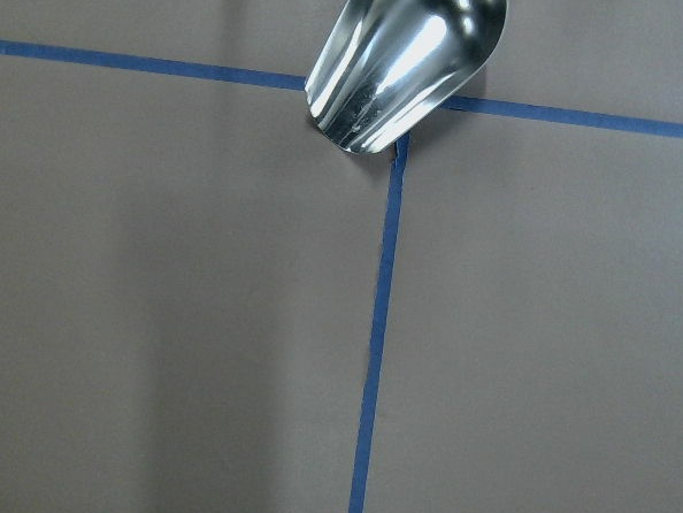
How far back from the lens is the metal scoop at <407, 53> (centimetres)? Somewhere near 34.5 centimetres.
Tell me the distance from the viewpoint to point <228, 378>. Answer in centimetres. I'd say 37.7 centimetres.
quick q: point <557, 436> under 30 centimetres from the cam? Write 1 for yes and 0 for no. 0
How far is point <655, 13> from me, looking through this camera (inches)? It's roughly 14.4 inches from the lens.
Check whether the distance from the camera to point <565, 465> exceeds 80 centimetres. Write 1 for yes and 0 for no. 0
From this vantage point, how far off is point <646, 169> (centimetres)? About 36.8 centimetres.
